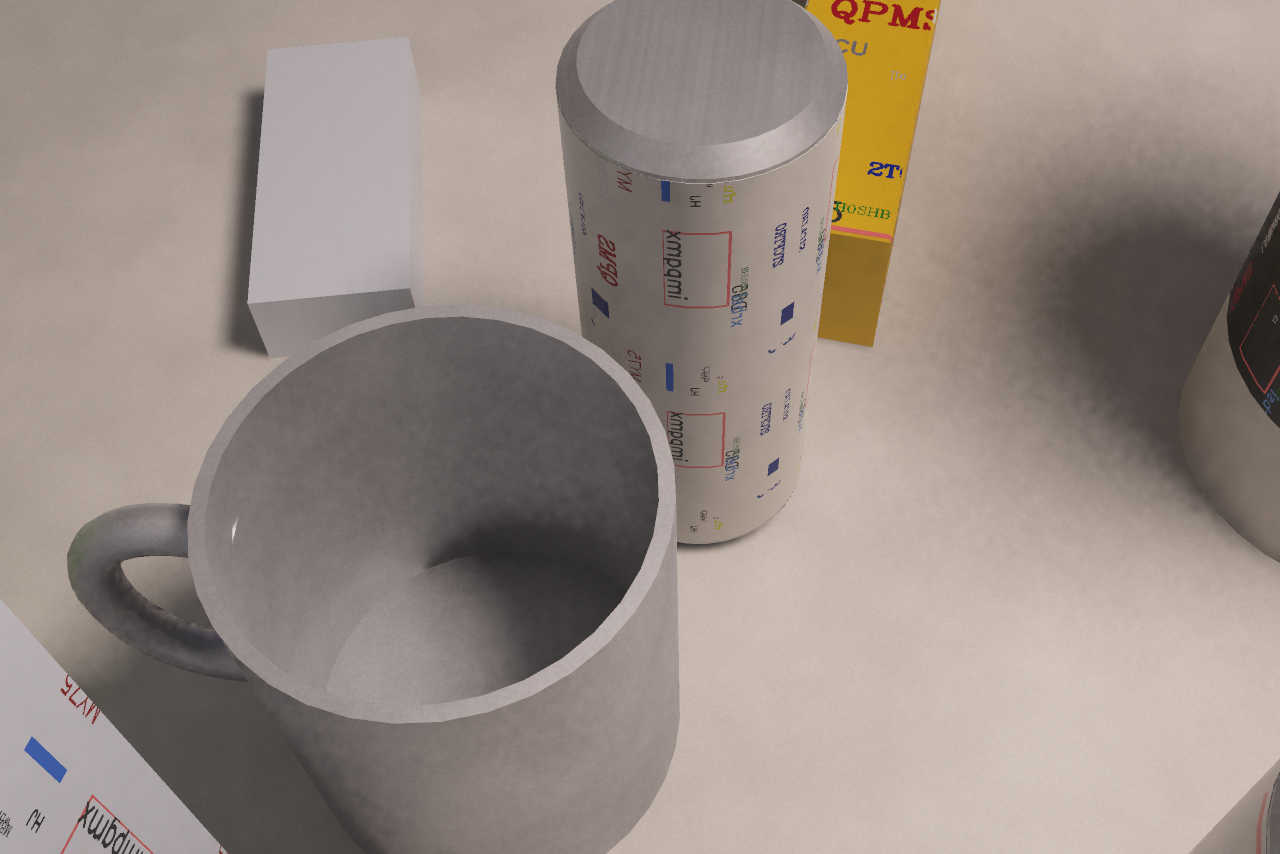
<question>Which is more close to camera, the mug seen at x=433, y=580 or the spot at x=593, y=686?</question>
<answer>the spot at x=593, y=686</answer>
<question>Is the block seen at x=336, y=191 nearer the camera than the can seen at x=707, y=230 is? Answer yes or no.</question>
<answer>no</answer>
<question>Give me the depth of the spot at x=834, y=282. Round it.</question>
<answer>about 36 cm</answer>
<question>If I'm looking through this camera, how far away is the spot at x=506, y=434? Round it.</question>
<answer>about 30 cm</answer>
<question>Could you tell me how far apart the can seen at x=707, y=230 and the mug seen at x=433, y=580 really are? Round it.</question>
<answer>about 13 cm</answer>
